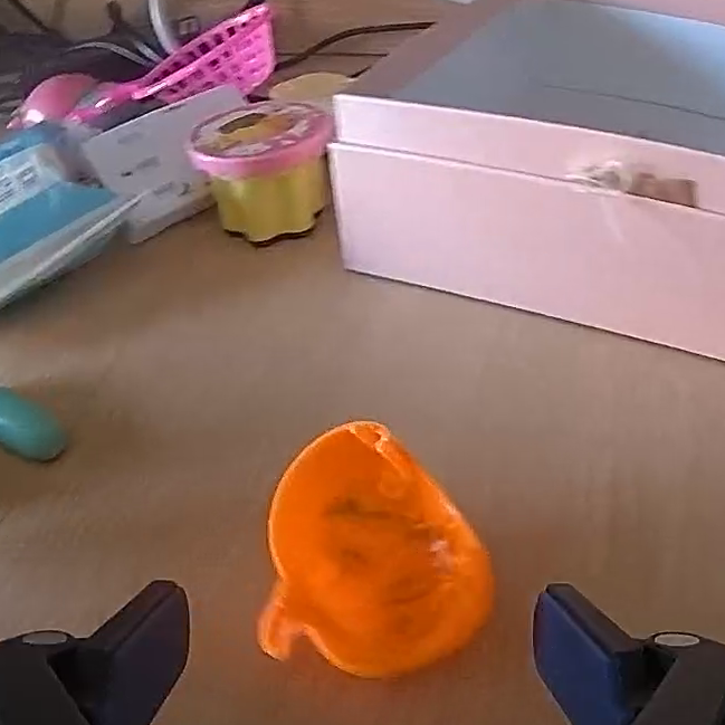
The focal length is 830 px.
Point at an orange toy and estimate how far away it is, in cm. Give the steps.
Position in the image: (387, 575)
Edges: (369, 677), (392, 435)
Size in pixels = √((392 - 369)² + (677 - 435)²) = 243 px
Actual size ≈ 5.3 cm
Distance from the camera = focal length × actual size / size in pixels = 830 × 5.3 / 243 = 18.1 cm
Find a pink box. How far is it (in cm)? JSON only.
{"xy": [678, 168], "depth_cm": 21.4}
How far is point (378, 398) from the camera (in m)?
0.246
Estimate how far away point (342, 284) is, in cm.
29.1
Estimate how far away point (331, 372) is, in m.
0.258
